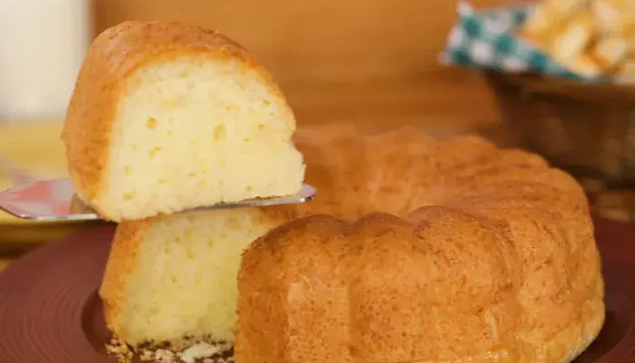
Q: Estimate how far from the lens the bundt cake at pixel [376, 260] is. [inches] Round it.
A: 23
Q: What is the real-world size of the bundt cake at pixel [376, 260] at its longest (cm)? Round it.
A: 24
